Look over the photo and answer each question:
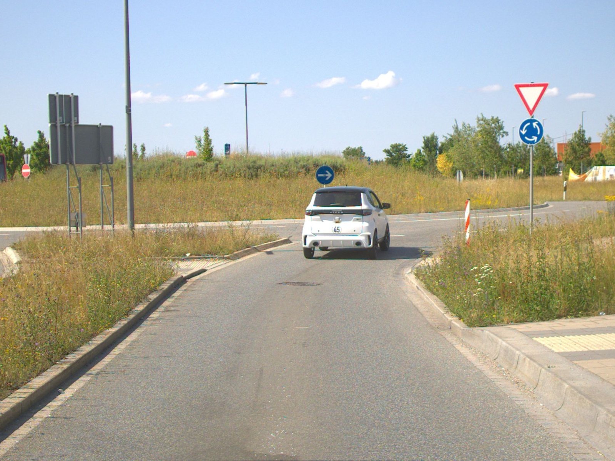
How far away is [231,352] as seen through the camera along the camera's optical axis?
13217 mm

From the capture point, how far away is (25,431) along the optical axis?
875cm

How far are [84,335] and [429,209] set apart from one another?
29.8 metres

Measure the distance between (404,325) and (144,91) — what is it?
14.1m

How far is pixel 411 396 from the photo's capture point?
34.3 feet

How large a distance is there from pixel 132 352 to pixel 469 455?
5.86 meters

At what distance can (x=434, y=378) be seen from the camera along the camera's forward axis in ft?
37.4

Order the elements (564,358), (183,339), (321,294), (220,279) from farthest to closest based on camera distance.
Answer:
(220,279), (321,294), (183,339), (564,358)

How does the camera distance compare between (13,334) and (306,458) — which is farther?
(13,334)

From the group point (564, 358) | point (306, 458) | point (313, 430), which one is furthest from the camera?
point (564, 358)

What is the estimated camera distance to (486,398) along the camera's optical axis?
1030 centimetres

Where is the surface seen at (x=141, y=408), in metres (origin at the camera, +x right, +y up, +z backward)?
(-1.22, -1.30, -9.69)

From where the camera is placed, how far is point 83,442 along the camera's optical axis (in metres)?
8.42

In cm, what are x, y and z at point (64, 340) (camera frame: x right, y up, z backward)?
(-208, -93, -1127)

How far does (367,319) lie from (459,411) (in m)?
7.20

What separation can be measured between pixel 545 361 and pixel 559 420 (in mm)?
1789

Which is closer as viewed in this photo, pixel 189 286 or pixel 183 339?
pixel 183 339

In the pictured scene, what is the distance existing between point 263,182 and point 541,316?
3030 cm

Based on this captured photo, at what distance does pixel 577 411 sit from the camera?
936 cm

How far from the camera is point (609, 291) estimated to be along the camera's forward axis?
14848 millimetres

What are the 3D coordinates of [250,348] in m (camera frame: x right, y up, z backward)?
(-0.59, -1.20, -13.49)

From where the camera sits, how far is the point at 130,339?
47.2 ft
